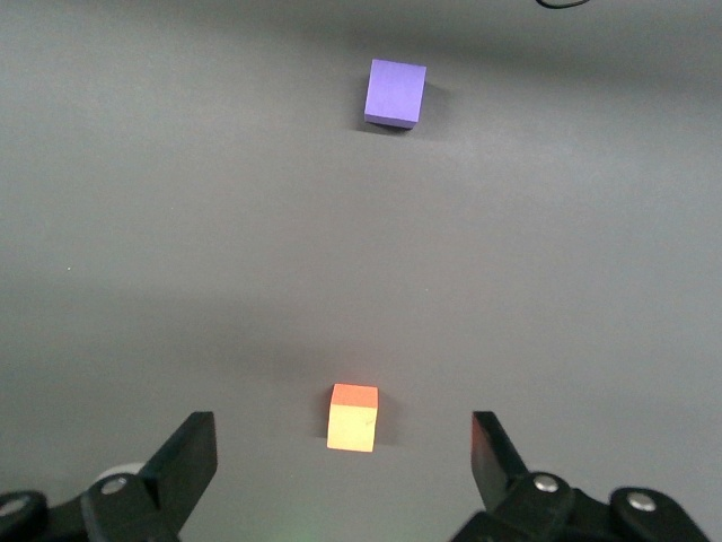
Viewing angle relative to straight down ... 10°
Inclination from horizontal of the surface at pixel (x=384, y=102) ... 2°
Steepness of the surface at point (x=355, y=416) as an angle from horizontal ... 3°
